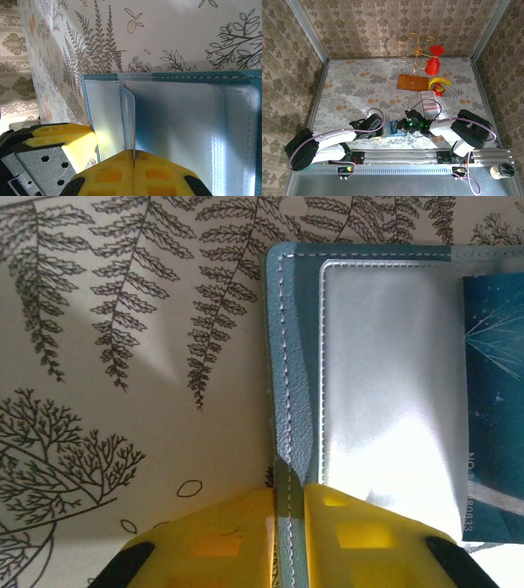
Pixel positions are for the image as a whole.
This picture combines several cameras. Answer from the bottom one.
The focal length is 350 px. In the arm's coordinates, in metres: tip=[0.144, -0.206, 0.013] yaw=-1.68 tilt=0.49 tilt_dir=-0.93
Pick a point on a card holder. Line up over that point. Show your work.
Card holder: at (297, 341)
Going straight down, the gripper lands at: (289, 502)
Gap right in the image ≈ 0.002 m
Gap up in the image ≈ 0.044 m
Image right, in the arm's axes = (cos(yaw), sin(yaw)) = (cos(-1.68), sin(-1.68)) = (-0.109, -0.994)
Image up, in the arm's axes = (-sin(yaw), cos(yaw)) = (0.994, -0.109)
Move = gap right × image right + gap up × image up = 0.002 × (-0.109, -0.994) + 0.044 × (0.994, -0.109) = (0.044, -0.007) m
Goal = tip + move = (0.144, -0.206) + (0.044, -0.007) = (0.188, -0.213) m
Distance to move = √(0.044² + (-0.007)²) = 0.045 m
Lined up to begin with (within 0.02 m)? 0.045 ≥ 0.02, so no
